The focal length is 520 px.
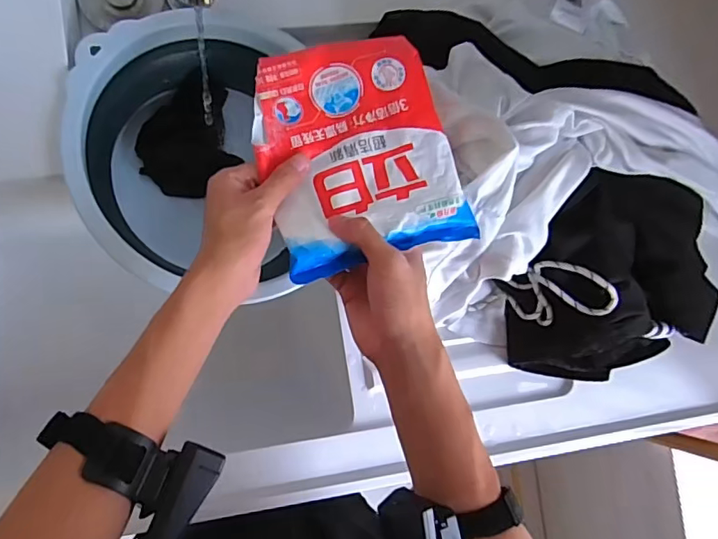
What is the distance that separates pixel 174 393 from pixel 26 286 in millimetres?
467

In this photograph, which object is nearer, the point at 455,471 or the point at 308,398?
the point at 455,471

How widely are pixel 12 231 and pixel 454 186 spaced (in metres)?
0.57

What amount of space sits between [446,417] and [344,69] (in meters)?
0.29

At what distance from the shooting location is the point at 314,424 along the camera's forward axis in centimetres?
68.7

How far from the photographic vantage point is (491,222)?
1.534 feet

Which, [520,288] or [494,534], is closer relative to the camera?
[494,534]

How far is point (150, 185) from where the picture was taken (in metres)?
0.56

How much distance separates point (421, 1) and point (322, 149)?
28.9cm

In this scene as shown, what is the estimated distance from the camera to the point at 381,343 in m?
0.40

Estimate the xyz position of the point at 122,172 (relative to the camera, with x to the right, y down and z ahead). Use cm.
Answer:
(-25.2, -10.4, 53.1)

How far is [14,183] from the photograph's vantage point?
646 mm

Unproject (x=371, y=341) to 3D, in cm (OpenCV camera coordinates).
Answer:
(0.8, 5.6, 40.8)

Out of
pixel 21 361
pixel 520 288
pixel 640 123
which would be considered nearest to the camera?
pixel 640 123

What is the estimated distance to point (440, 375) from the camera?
38.7 cm

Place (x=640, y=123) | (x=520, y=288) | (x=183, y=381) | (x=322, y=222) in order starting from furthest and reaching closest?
(x=520, y=288)
(x=640, y=123)
(x=322, y=222)
(x=183, y=381)

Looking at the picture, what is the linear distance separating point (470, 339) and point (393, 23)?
34.9 centimetres

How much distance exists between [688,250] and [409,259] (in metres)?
0.34

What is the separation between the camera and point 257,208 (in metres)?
0.39

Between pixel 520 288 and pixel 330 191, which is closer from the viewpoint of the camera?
pixel 330 191

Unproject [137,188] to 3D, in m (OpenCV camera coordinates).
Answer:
(-0.240, -0.088, 0.541)

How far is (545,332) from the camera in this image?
0.58 m

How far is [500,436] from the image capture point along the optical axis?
586mm
